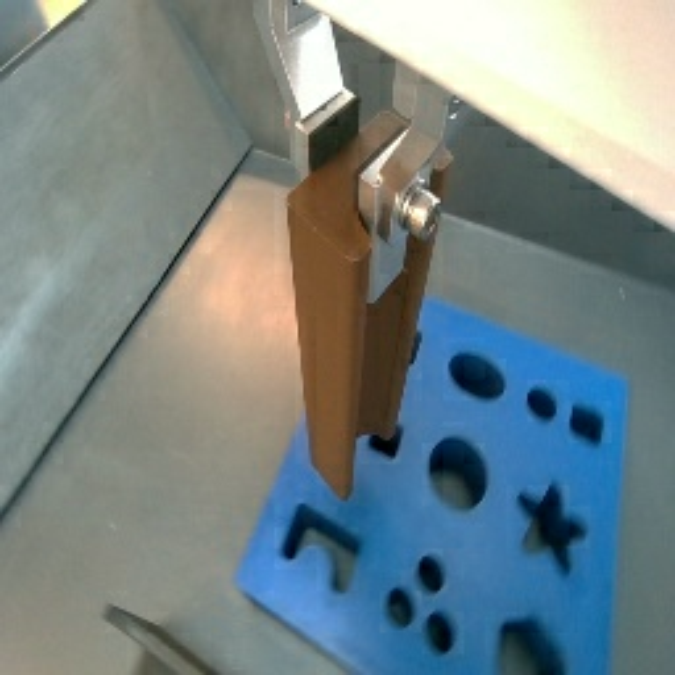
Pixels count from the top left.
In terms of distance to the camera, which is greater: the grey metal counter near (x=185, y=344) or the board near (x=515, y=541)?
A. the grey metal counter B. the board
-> A
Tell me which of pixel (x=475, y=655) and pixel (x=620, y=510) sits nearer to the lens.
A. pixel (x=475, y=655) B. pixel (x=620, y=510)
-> A
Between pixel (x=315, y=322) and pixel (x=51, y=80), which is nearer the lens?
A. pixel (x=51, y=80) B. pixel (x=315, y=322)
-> B
